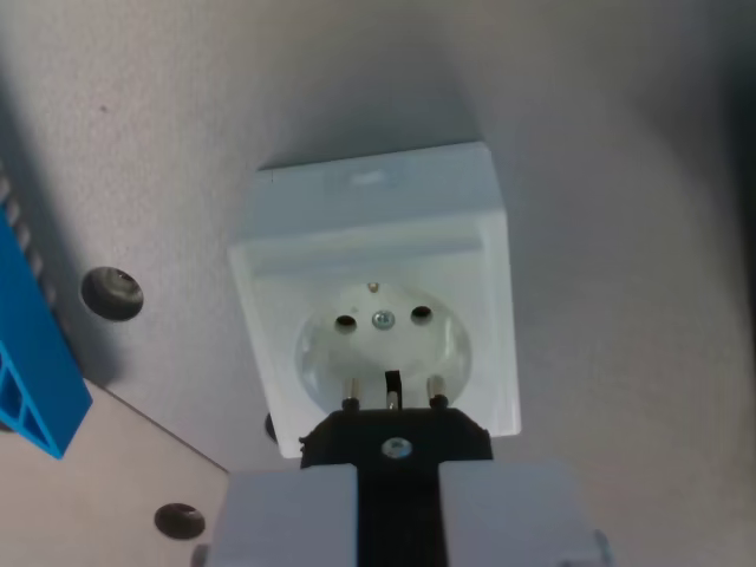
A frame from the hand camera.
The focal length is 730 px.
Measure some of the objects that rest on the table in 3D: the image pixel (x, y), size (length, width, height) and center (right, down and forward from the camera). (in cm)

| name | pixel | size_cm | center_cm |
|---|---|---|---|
| white power socket | [358, 269] | [5.8, 5.8, 4.8] | [0.1, 0.2, 18.1] |

